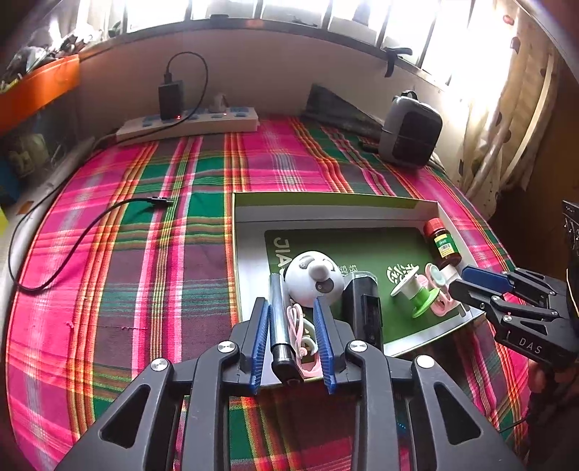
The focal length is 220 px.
Tell me the distance from the viewpoint to the surface at (265,98). Report lengths in centimetres. Round it.

39

Which has more distance from the camera: the surface at (408,373) or the surface at (156,288)?

surface at (156,288)

Tell me the distance between the surface at (265,98) and the surface at (408,373). Report lengths in centimetres. Round it.

49

In three-dimensional space, how far apart are the surface at (193,249) and the surface at (235,196), in centimetres? Round it.

6

